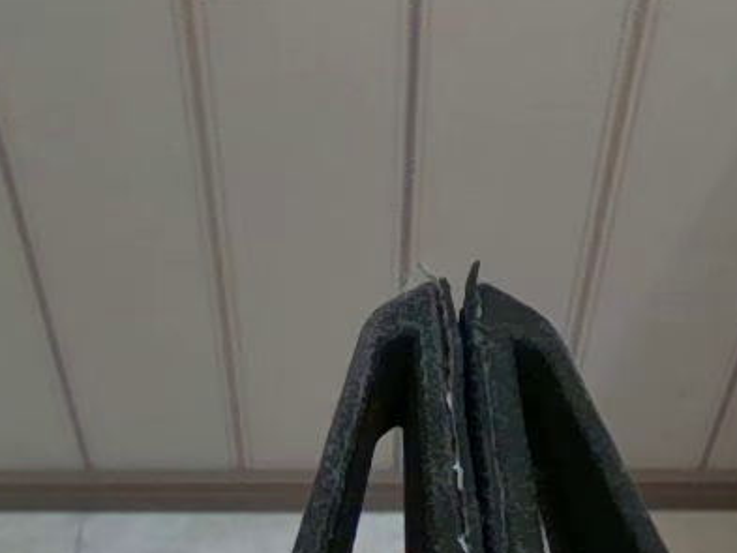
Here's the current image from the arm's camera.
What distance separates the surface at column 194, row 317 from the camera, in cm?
About 83.9 cm.
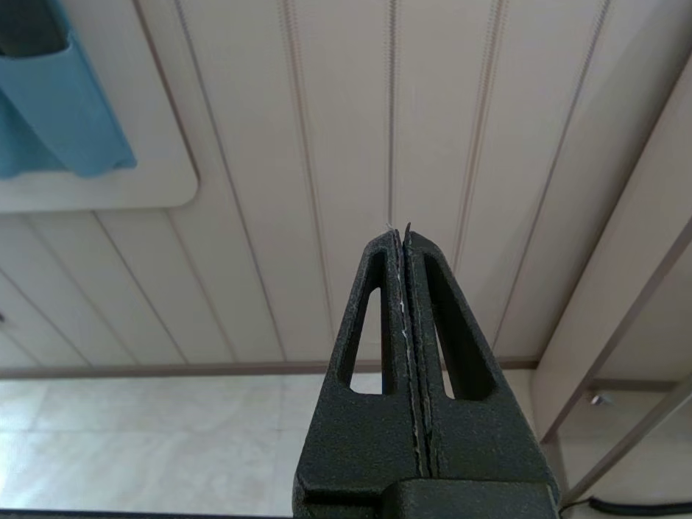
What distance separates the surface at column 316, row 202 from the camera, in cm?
About 76.9 cm.
